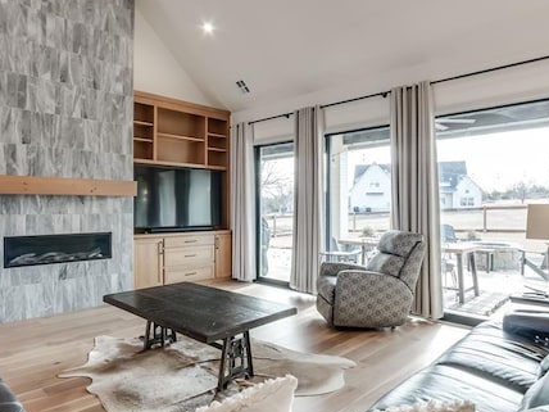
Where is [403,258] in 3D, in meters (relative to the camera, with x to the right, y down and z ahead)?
(1.29, 0.53, 3.95)

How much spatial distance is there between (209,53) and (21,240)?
11.4 ft

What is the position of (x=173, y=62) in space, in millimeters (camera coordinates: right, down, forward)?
(-1596, -2267, 5937)

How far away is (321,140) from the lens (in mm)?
5110

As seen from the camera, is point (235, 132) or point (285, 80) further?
point (235, 132)

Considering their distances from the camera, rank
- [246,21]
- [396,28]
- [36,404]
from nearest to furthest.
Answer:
1. [36,404]
2. [396,28]
3. [246,21]

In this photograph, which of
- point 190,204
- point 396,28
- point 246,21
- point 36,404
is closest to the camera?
point 36,404

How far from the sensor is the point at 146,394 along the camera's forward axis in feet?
8.14

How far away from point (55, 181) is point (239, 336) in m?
2.90

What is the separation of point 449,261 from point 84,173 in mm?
4415

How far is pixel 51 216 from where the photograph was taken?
4330 millimetres

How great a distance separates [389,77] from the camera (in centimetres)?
447

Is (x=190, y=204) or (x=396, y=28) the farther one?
(x=190, y=204)

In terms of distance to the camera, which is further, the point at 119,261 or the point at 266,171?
the point at 266,171

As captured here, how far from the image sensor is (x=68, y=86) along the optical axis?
441 centimetres

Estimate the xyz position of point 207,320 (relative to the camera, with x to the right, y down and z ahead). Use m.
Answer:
(-0.44, 0.74, 2.49)

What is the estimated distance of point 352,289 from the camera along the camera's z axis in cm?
380

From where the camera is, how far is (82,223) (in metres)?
4.57

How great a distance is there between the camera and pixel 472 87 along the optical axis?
3.93 m

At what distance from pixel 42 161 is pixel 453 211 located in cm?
462

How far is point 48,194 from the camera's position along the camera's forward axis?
4256 millimetres

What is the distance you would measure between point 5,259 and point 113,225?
1.22 meters

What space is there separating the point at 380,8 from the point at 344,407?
11.8 feet
